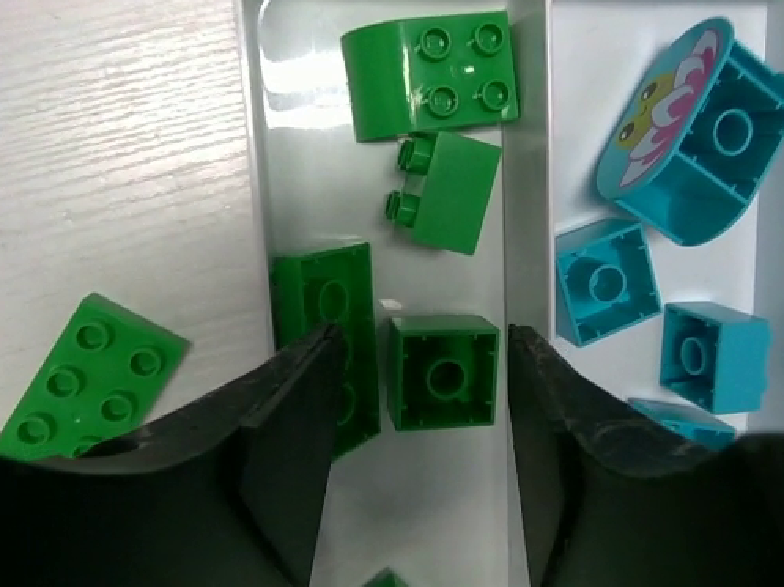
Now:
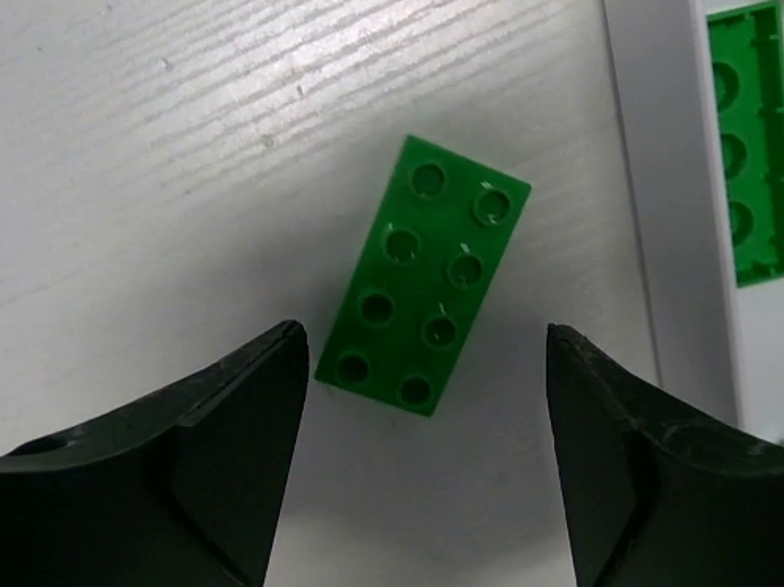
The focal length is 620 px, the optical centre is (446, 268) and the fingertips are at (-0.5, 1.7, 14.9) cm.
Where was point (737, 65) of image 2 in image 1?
[345, 285]
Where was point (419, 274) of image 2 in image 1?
[76, 406]
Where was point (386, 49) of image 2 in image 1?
[83, 227]
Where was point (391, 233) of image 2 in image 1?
[56, 372]
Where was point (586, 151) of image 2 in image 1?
[244, 322]
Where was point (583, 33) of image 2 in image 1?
[249, 237]
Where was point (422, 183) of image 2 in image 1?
[90, 336]
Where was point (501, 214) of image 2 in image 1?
[153, 368]
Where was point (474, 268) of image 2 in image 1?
[126, 406]
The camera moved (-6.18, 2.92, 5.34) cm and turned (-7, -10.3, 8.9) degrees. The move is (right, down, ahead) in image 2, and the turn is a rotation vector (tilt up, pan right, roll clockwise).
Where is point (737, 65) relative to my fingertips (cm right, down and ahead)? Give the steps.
Same point in image 1: (345, 285)
Lens distortion: small
With the camera's turn undone = (345, 285) rotated by (7, 10.3, -8.9) degrees = (455, 216)
Disparity in x = 455 - 737 = -282 px
Pixels from centre = 455 - 446 = 9 px
Depth = (focal length · move right - pixels from centre · move ahead) / disparity = (620 · (-6.18) - 9 · 5.34) / (-282) = (-3831.6 - 48.06) / (-282) = -3879.66 / (-282) = 13.8 cm
Right of the camera = (x - centre x) · depth / focal length = (737 - 446) · 13.8 / 620 = 6.5 cm
Down from the camera = (y - centre y) · depth / focal length = (65 - 268) · 13.8 / 620 = -4.5 cm
From the fingertips = (right, down, depth) - fingertips = (6.5, -4.5, 13.8) - (-0.5, 1.7, 14.9) = (7.0, -6.2, -1.1) cm
Is that point where the fingertips would close? no
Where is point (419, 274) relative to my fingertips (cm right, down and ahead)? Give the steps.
Same point in image 1: (76, 406)
Lens distortion: small
With the camera's turn undone = (76, 406) rotated by (7, 10.3, -8.9) degrees = (237, 362)
Disparity in x = 237 - 419 = -182 px
Pixels from centre = 237 - 446 = -209 px
Depth = (focal length · move right - pixels from centre · move ahead) / disparity = (620 · (-6.18) - (-209) · 5.34) / (-182) = (-3831.6 - (-1116.06)) / (-182) = -2715.54 / (-182) = 14.9 cm
Right of the camera = (x - centre x) · depth / focal length = (419 - 446) · 14.9 / 620 = -0.6 cm
Down from the camera = (y - centre y) · depth / focal length = (274 - 268) · 14.9 / 620 = 0.1 cm
From the fingertips = (right, down, depth) - fingertips = (-0.6, 0.1, 14.9) - (-0.5, 1.7, 14.9) = (-0.1, -1.6, 0.0) cm
Is that point where the fingertips would close? maybe
